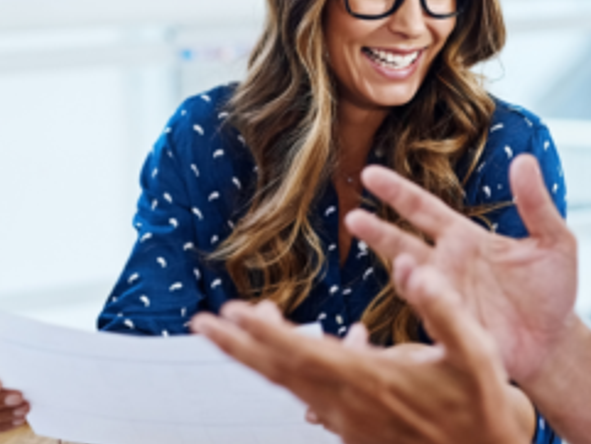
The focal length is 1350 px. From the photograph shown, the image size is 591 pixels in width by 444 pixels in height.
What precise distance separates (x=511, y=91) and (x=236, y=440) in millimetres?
2829

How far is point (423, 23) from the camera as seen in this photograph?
6.18 ft

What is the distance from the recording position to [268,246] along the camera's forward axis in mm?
1859

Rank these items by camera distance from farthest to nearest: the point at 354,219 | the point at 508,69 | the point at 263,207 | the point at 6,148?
the point at 508,69 > the point at 6,148 > the point at 263,207 > the point at 354,219

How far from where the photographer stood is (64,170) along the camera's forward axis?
10.9 feet

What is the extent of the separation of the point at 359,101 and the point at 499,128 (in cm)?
22

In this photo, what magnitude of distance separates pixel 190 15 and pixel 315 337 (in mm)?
2408

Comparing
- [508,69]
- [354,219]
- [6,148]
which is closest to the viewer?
[354,219]

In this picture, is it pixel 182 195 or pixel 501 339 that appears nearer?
pixel 501 339

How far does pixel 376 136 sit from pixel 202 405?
0.86 m

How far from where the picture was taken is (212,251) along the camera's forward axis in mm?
1895

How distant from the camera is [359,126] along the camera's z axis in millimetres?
2001

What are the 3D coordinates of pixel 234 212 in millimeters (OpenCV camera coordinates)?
(-87, -14, 1927)

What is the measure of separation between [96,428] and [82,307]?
2177 millimetres

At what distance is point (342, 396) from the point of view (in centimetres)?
85

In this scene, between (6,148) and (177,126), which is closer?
(177,126)

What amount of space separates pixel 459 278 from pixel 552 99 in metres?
3.19

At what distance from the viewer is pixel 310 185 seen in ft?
6.16

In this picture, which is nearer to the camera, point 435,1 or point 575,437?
point 575,437

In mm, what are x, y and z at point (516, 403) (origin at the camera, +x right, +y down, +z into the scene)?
(235, 194, 1426)

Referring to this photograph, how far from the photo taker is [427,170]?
1.87 meters

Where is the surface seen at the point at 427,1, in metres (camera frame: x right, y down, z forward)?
(0.19, -0.31, 1.88)

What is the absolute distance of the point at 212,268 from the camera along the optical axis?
1.87 metres
